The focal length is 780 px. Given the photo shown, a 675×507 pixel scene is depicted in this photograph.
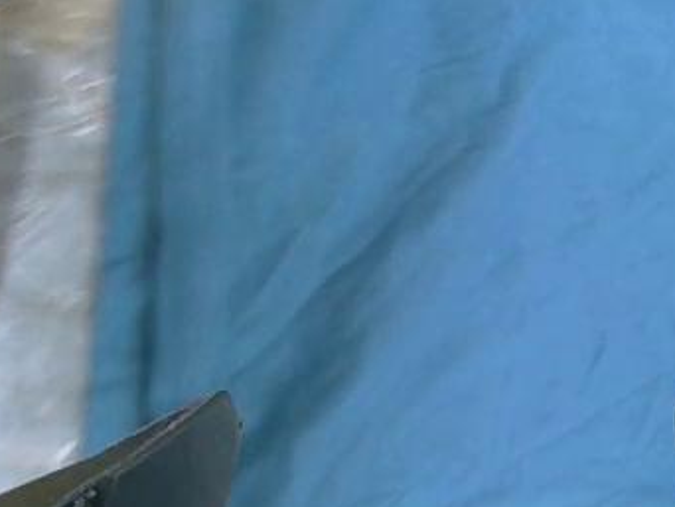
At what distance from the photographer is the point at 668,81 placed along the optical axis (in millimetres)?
373

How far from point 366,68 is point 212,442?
8.45 inches

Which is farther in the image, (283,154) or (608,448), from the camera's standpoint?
(608,448)

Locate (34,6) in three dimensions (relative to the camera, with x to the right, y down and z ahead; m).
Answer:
(-0.100, -0.082, 0.284)

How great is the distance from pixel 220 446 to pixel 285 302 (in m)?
0.163

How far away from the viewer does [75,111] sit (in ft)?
0.941

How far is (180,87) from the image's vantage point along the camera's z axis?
29.8cm

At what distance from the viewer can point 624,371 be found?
0.357 metres

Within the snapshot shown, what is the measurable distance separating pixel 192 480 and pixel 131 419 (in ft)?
0.546

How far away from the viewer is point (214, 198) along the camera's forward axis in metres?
0.300

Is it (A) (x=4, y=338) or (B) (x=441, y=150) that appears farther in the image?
(B) (x=441, y=150)

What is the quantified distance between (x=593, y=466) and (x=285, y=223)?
0.605 ft

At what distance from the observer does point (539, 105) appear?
0.348 meters

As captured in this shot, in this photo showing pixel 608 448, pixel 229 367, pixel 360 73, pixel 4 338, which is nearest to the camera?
pixel 4 338

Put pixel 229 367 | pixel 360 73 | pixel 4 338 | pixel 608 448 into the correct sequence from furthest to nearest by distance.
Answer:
pixel 608 448, pixel 360 73, pixel 229 367, pixel 4 338

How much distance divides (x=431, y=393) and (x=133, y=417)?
0.118 m

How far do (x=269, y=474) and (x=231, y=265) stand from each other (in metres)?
0.082

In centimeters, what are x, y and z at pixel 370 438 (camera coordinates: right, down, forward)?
(1.3, 7.6, 31.4)

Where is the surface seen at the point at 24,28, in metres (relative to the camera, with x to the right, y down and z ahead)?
(-0.103, -0.074, 0.283)

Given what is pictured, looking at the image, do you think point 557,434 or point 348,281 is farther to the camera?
point 557,434

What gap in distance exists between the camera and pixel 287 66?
1.020 ft

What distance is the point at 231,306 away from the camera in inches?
11.83

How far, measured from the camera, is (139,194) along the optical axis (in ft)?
0.958
